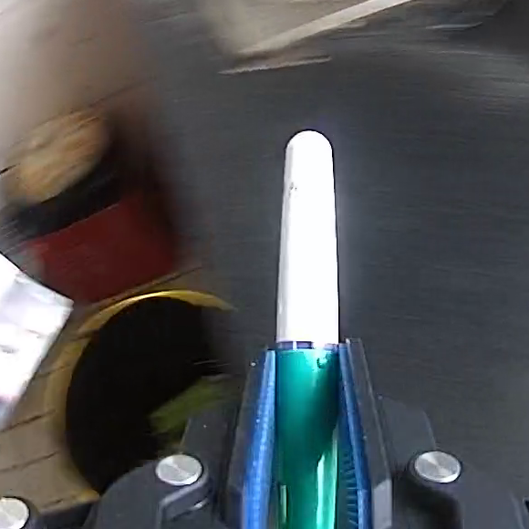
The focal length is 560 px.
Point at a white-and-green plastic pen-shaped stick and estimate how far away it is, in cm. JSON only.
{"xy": [308, 266], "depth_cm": 12.4}
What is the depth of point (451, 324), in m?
0.241
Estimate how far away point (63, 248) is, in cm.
104.7
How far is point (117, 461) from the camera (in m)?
0.624
